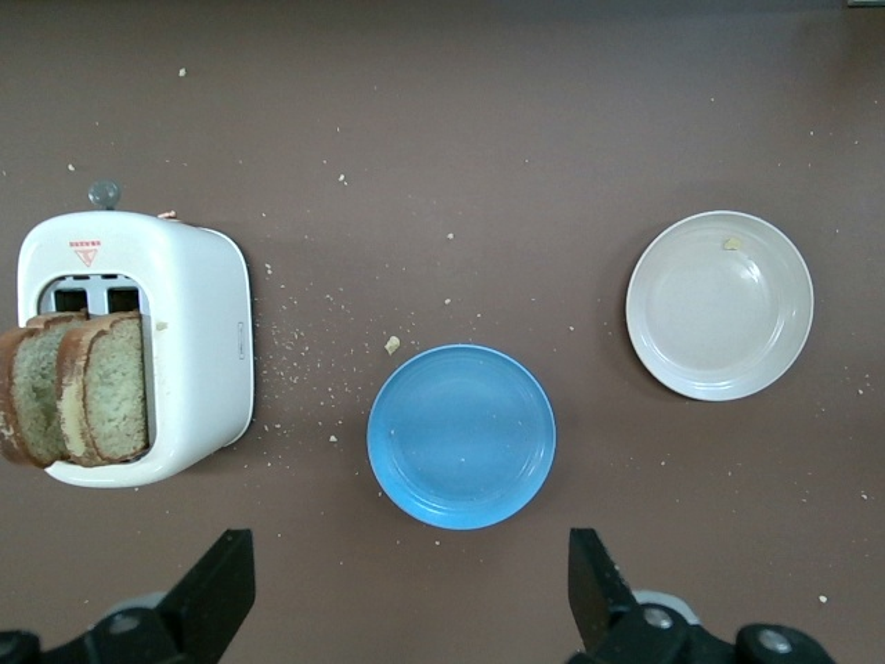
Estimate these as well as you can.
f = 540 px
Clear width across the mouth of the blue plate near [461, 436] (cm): 18.5
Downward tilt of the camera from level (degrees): 87
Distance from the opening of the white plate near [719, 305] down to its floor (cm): 1.4
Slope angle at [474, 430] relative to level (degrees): 3
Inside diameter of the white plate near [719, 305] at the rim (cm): 18.4
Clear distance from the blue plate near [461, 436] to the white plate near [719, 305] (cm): 10.9
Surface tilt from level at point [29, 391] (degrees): 88
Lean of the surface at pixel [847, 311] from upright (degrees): 90
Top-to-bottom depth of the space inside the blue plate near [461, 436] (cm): 1.7
